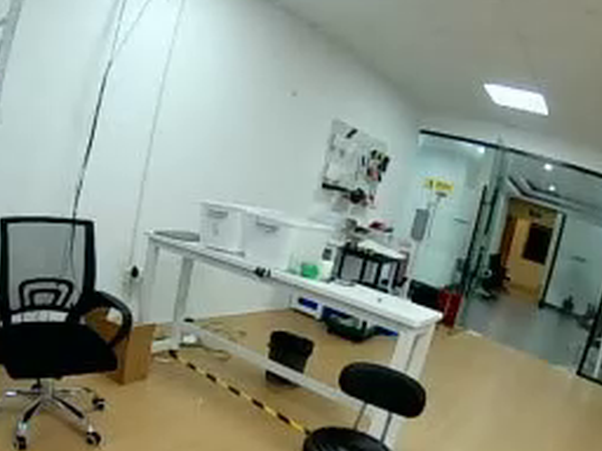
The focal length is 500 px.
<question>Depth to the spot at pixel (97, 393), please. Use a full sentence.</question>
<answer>In this image, the depth of the spot at pixel (97, 393) is roughly 2228 millimetres.</answer>
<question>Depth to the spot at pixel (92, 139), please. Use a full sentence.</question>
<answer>In this image, the depth of the spot at pixel (92, 139) is roughly 2731 millimetres.</answer>
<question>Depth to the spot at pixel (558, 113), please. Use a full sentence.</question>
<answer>In this image, the depth of the spot at pixel (558, 113) is roughly 4848 millimetres.</answer>
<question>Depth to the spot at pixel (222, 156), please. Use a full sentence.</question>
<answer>In this image, the depth of the spot at pixel (222, 156) is roughly 3643 millimetres.</answer>
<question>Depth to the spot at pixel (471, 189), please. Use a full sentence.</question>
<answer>In this image, the depth of the spot at pixel (471, 189) is roughly 6094 millimetres.</answer>
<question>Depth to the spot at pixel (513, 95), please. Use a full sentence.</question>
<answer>In this image, the depth of the spot at pixel (513, 95) is roughly 4800 millimetres.</answer>
